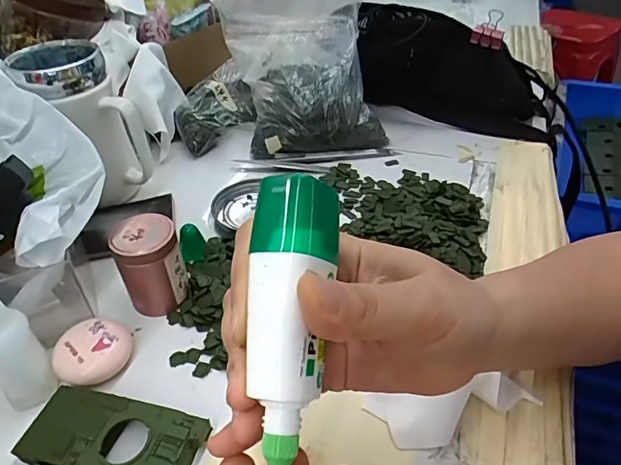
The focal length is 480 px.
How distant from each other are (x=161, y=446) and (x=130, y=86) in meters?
0.384

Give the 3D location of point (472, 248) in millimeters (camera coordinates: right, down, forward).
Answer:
(131, 13, 388)

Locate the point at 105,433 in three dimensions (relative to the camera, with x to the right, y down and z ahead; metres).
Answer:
(-0.117, 0.115, 0.273)

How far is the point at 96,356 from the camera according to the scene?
309 millimetres

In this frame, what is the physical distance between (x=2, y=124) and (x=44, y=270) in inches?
5.15

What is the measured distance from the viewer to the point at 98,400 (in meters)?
0.291

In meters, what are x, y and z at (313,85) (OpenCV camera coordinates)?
(0.003, -0.152, 0.494)

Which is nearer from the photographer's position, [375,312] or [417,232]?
[375,312]

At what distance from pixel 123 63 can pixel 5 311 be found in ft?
1.106

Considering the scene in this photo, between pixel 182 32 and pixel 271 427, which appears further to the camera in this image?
pixel 182 32

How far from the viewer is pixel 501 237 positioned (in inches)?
15.69

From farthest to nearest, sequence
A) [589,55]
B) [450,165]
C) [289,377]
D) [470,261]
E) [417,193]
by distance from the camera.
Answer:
[589,55], [450,165], [417,193], [470,261], [289,377]

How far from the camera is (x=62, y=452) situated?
26.7 cm

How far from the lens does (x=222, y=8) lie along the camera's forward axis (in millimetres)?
519

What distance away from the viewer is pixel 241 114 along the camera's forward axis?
1.793 ft

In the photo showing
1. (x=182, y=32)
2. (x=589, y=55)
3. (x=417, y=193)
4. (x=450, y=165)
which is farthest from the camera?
(x=589, y=55)

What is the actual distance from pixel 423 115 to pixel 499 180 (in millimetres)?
139

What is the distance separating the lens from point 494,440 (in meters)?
0.278

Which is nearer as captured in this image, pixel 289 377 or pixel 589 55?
pixel 289 377

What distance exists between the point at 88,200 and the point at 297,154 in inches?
9.11

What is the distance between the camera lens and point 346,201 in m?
0.459

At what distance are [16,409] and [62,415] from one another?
43 mm

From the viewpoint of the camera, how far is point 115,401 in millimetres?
290
